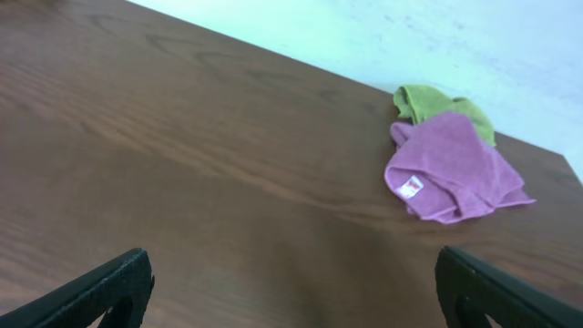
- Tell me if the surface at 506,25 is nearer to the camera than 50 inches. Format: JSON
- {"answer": true}
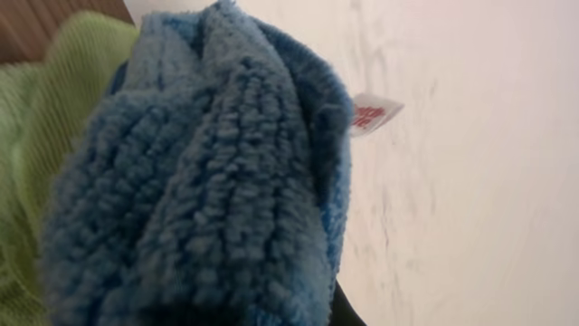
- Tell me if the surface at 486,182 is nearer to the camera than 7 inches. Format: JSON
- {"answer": false}
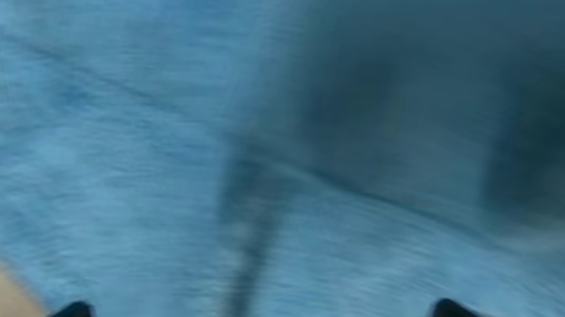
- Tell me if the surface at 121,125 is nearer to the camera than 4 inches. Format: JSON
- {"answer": false}
